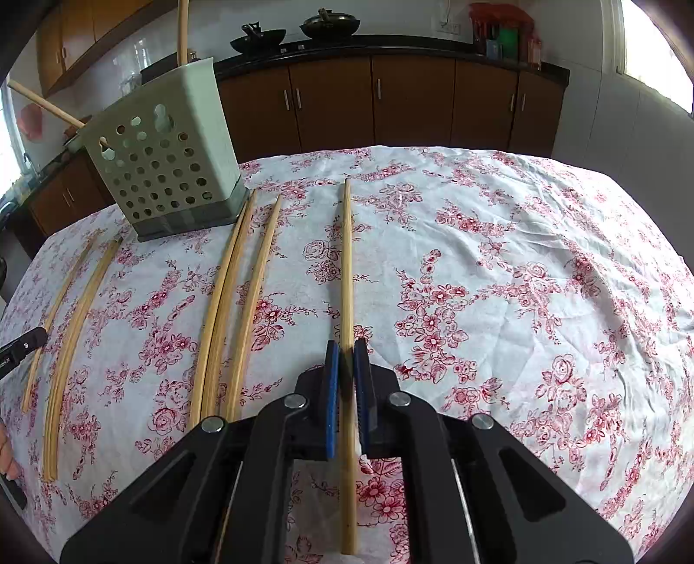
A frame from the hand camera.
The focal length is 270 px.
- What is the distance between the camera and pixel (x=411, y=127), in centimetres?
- 118.6 centimetres
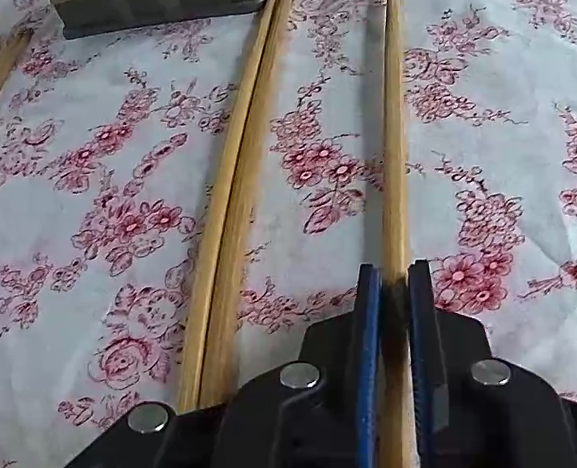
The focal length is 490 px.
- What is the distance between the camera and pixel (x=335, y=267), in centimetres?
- 14.3 centimetres
